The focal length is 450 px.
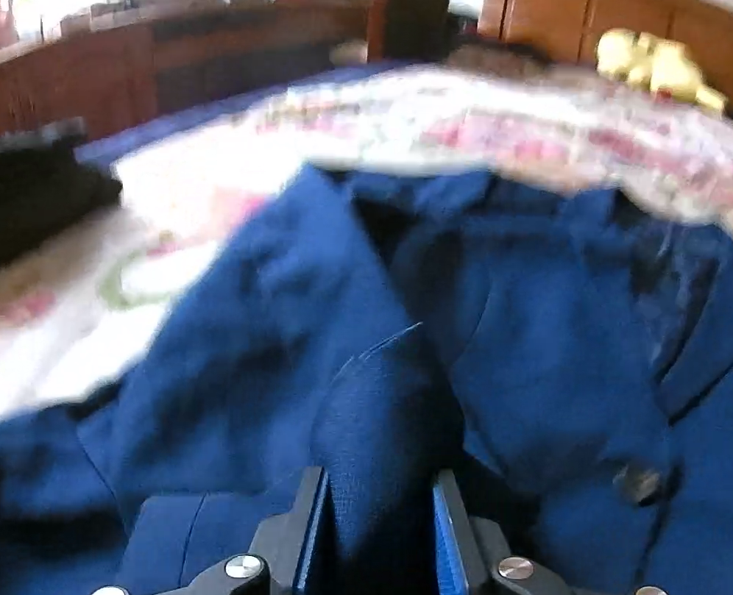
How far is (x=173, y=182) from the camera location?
43.2 centimetres

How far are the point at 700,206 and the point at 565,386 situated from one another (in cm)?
48.2

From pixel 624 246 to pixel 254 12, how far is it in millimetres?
1381

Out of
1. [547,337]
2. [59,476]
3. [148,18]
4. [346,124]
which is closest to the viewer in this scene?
[59,476]

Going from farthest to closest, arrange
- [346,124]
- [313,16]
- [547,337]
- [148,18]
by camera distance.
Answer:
[313,16] > [148,18] > [346,124] > [547,337]

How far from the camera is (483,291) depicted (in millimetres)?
258

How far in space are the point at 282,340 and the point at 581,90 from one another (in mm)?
1274

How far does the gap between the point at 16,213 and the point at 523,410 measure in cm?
42.0

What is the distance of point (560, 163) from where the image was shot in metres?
0.522

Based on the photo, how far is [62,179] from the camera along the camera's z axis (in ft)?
1.139

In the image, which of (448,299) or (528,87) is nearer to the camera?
(448,299)

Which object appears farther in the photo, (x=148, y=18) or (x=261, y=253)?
(x=148, y=18)

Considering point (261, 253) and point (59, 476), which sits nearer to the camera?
point (59, 476)

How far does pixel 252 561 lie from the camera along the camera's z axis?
70 millimetres

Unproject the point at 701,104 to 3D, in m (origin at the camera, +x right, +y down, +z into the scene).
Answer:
(0.997, -0.641, 1.014)

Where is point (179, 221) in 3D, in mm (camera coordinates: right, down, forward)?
(-155, -67, 353)

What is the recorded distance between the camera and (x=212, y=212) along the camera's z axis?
1.188 ft

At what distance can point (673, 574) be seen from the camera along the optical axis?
0.119 meters

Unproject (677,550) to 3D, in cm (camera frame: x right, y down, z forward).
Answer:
(12.5, 9.5, 12.8)

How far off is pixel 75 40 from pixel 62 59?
2.17 inches

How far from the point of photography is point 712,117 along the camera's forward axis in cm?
98.2

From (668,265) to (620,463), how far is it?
0.214 meters

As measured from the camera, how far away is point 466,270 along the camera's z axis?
269 mm
